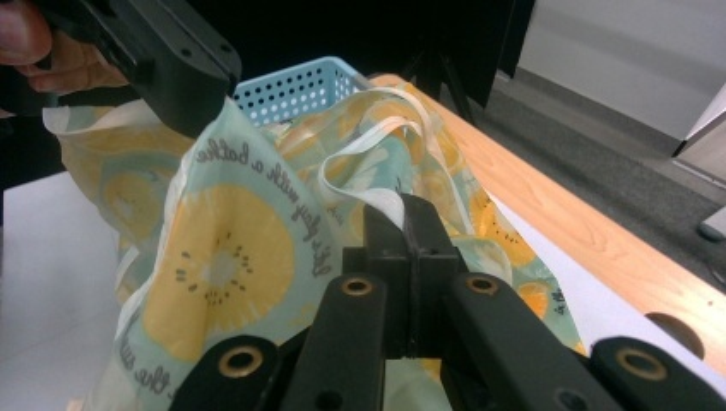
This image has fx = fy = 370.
Q: Using depth, how far is the point at [459, 379] from the point at [711, 156]?
a) 72 inches
b) 41 inches
A: a) 72 inches
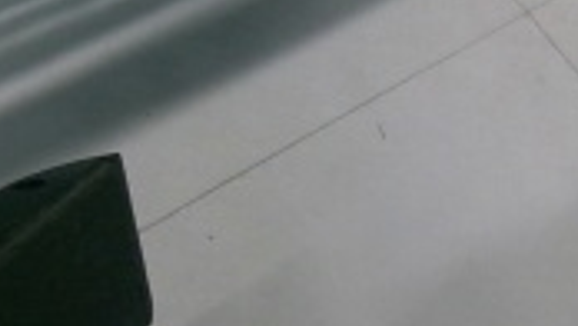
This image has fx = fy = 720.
Q: Using depth, how far is the point at [536, 11] from the point at [224, 204]?
a) 3 inches
b) 5 inches
A: a) 3 inches
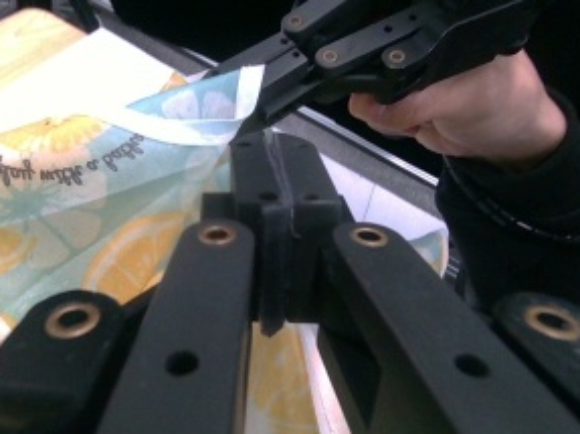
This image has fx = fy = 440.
Q: Using depth, how far is the point at [316, 265] from the point at [144, 41]?
a) 64 inches
b) 15 inches
c) 31 inches
d) 7 inches
A: a) 64 inches
